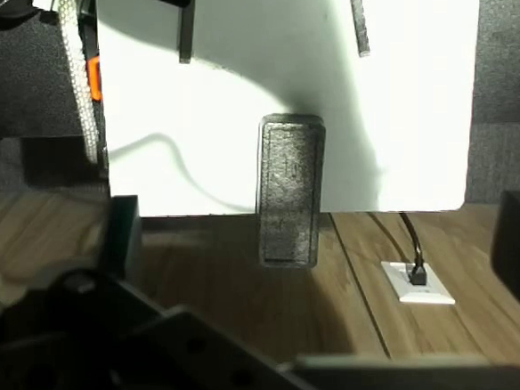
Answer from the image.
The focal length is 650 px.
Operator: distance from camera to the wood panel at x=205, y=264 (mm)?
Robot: 1180
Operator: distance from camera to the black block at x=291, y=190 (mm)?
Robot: 559
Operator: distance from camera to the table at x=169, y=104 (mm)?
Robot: 550
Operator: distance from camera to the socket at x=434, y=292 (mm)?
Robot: 1082
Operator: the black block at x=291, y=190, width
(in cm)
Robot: 5
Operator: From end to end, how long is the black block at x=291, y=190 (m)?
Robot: 0.13
